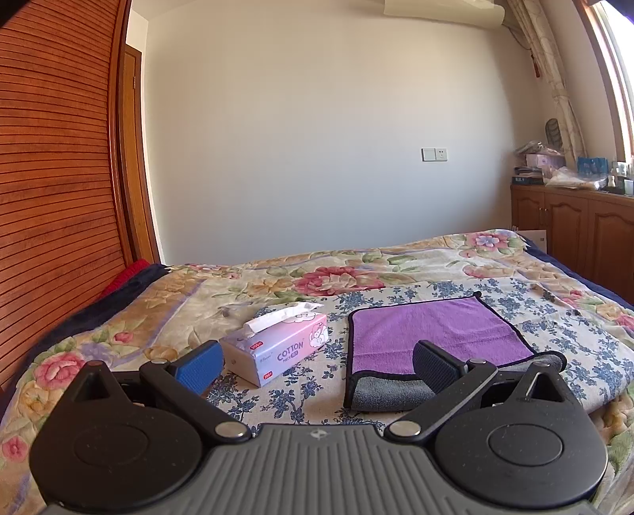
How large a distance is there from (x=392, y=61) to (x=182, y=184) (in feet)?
5.265

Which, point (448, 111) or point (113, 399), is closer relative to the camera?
point (113, 399)

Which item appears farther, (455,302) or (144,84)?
(144,84)

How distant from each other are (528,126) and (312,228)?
69.42 inches

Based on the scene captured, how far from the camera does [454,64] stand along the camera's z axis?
1.456m

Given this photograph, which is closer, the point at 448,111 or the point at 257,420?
the point at 257,420

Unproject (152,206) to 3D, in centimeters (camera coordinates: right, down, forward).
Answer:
(-117.2, -47.4, 179.4)

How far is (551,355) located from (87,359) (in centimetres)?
76.9

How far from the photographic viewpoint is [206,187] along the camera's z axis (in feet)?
5.819

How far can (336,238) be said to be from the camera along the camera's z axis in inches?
72.80

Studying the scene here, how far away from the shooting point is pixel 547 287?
1.985 ft

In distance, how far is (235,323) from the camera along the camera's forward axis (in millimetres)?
660

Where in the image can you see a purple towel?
[432, 333]

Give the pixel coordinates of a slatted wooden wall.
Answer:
(56,198)

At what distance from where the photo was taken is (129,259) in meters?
0.886

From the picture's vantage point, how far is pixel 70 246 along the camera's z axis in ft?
1.967

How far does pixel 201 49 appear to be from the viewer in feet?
4.812

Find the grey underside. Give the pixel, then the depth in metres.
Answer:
[388,392], 0.313 metres

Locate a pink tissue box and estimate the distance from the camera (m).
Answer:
(277, 353), 0.399 m

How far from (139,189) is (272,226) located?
0.956 metres

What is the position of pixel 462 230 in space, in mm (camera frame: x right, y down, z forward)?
(954, -291, 1800)
